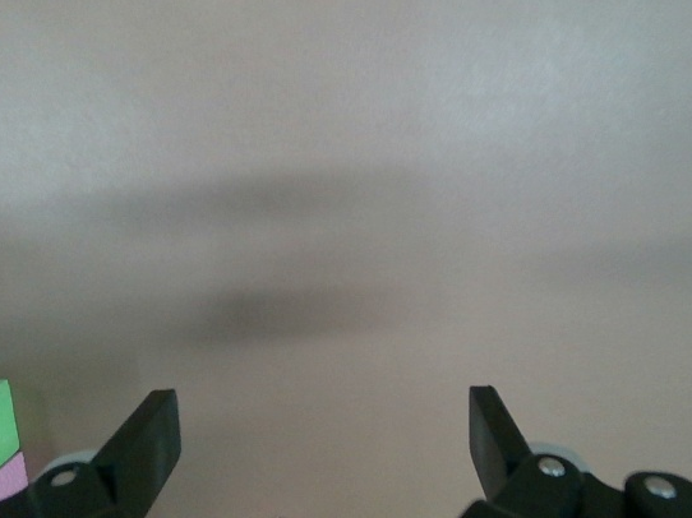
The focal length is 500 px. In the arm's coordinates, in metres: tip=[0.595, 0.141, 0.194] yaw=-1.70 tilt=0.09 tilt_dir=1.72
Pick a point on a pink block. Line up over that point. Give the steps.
Pink block: pixel (10, 479)
Where the gripper would land: (363, 258)
Offset right in the image ≈ -0.280 m
Offset up in the image ≈ -0.179 m
Image right, in the arm's axes = (cos(yaw), sin(yaw)) = (cos(-1.70), sin(-1.70)) = (-0.129, -0.992)
Image up, in the arm's axes = (-sin(yaw), cos(yaw)) = (0.992, -0.129)
Move = offset right × image right + offset up × image up = -0.280 × (-0.129, -0.992) + (-0.179) × (0.992, -0.129) = (-0.141, 0.301) m
Target = tip + move = (0.595, 0.141) + (-0.141, 0.301) = (0.454, 0.442) m
Length of the move = √((-0.141)² + 0.301²) = 0.332 m
Lined up to begin with (within 0.02 m)? 0.332 ≥ 0.02, so no
